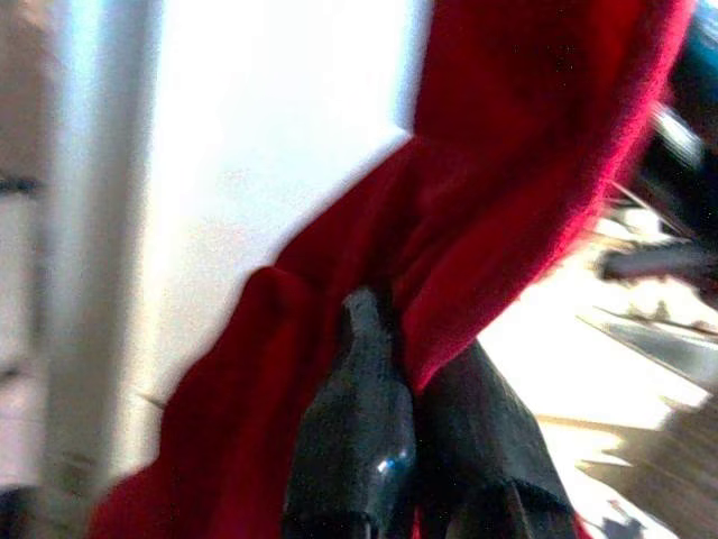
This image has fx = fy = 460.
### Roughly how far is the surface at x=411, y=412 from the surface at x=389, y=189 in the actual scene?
5.6 centimetres

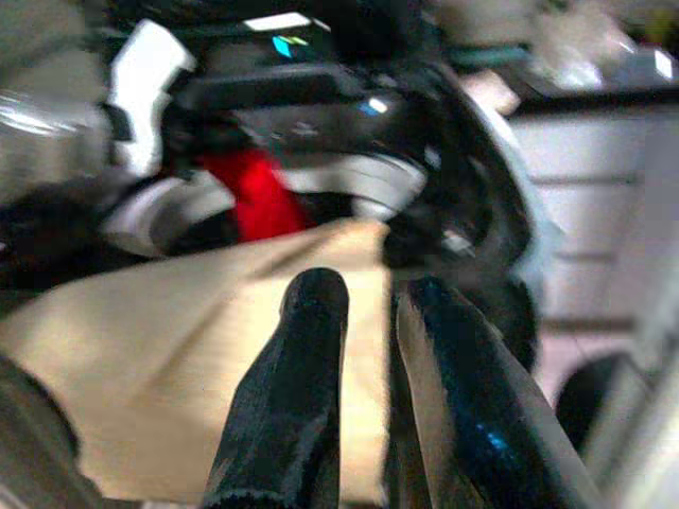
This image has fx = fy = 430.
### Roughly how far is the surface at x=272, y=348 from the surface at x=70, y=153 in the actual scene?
28.6 centimetres

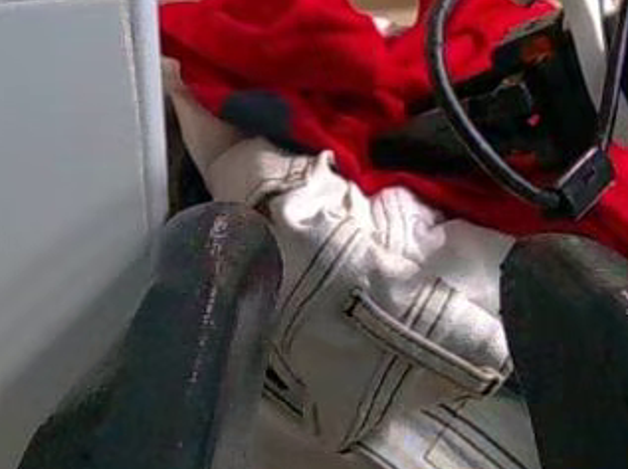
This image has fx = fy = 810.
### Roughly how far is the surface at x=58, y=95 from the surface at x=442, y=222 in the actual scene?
15.1 centimetres

